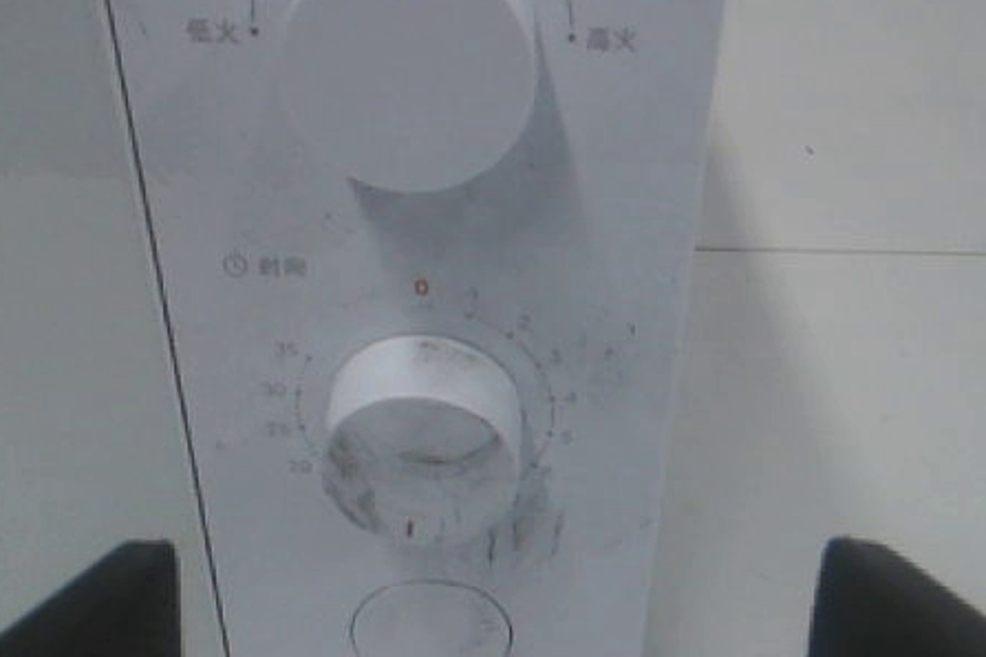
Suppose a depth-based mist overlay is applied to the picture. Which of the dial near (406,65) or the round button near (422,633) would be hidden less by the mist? the dial
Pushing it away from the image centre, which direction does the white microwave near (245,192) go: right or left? left
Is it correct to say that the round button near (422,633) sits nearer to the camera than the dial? no
